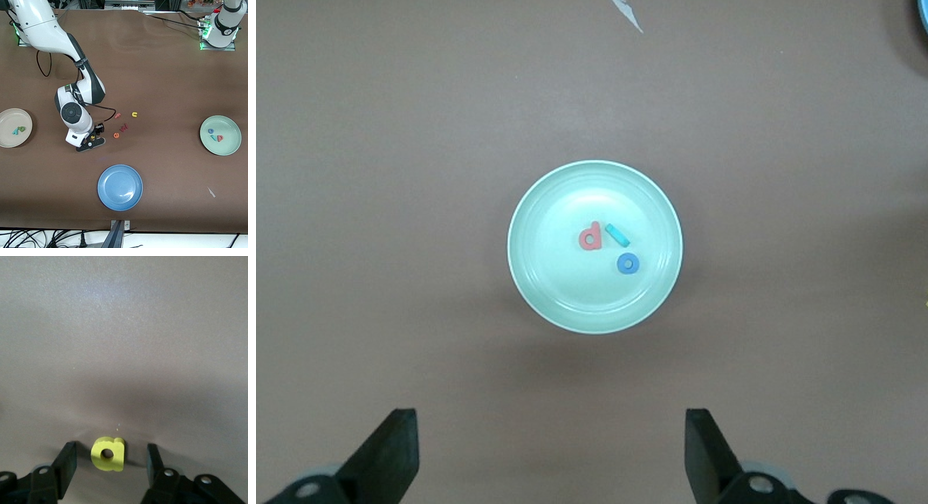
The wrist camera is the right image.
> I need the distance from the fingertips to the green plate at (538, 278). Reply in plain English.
Straight-line range from the fingertips to the green plate at (538, 278): 14.4 inches.
